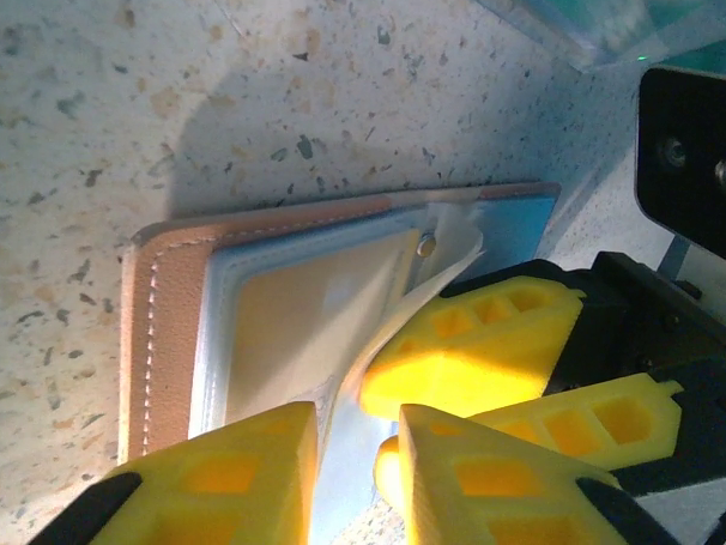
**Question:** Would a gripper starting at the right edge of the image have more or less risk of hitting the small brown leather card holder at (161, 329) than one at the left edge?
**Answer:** less

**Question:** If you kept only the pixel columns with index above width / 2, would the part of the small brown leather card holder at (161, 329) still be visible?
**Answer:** no

